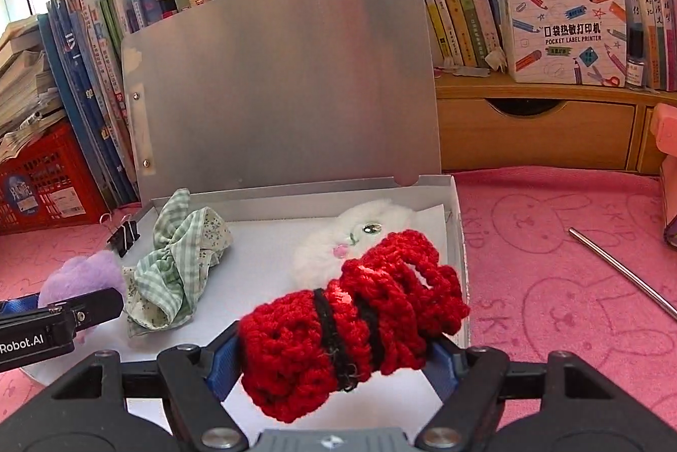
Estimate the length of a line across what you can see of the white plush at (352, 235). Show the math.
True size ~ 8.3 cm
Edges: (293, 277), (396, 205)
Size in pixels = sqrt((396 - 293)**2 + (277 - 205)**2) = 126 px
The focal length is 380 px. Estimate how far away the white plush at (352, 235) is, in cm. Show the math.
Distance from the camera = focal length * true size / size in pixels = 380 * 8.3 / 126 = 25.0 cm
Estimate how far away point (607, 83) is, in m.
0.253
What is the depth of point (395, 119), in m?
0.289
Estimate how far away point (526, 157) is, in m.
0.308
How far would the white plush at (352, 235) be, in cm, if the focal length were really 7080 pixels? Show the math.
Distance from the camera = focal length * true size / size in pixels = 7080 * 8.3 / 126 = 466.4 cm
